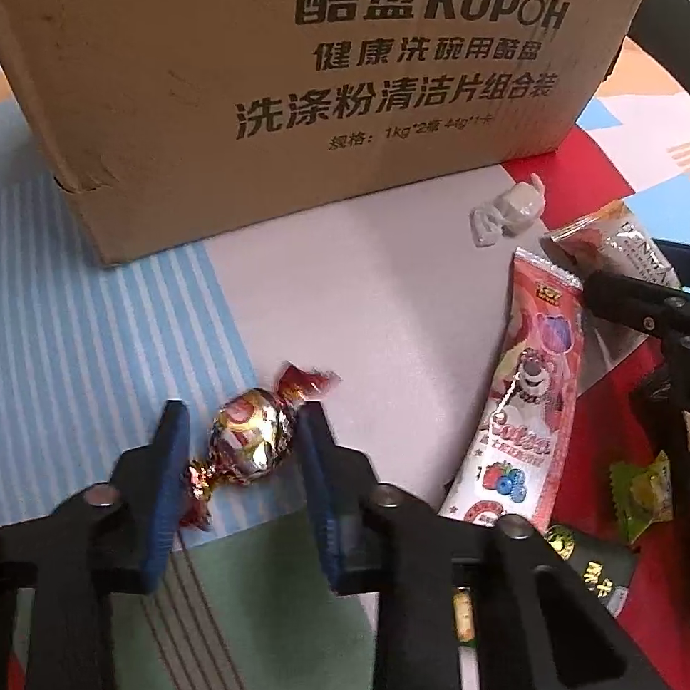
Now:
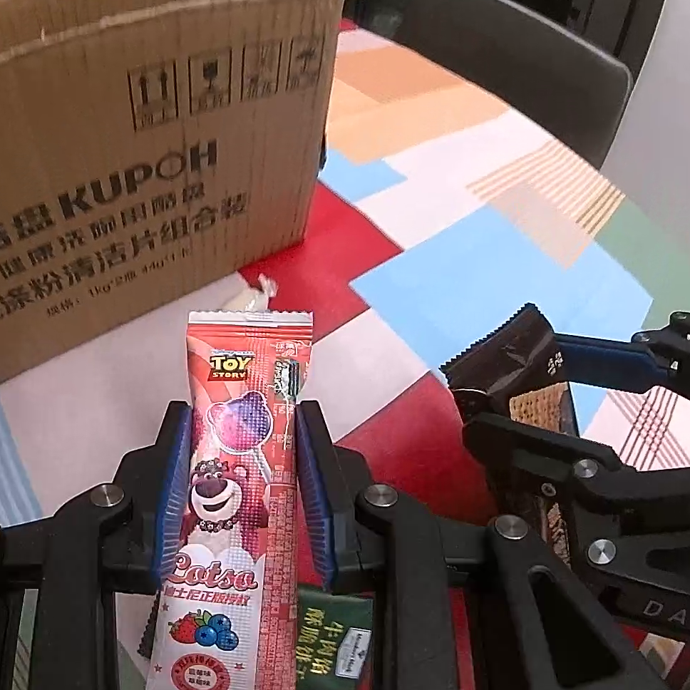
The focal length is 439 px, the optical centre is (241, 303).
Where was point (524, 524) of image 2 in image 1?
on the gripper
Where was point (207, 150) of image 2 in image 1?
[559, 10]
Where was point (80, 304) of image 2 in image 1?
[369, 144]
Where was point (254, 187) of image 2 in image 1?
[565, 72]
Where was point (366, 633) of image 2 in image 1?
[624, 592]
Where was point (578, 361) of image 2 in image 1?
moved
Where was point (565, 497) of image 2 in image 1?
on the gripper
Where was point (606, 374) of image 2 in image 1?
moved
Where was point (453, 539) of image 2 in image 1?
on the gripper
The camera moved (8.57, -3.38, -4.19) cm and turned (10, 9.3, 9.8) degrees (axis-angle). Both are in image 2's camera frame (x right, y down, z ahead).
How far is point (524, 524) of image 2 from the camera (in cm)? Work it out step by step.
In image 1: it moves with the camera, so can't triangulate
Depth by eye ≈ 6.3 cm
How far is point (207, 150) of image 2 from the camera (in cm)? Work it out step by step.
In image 1: (559, 10)
Lens distortion: too large to triangulate
Depth by eye ≈ 16.5 cm
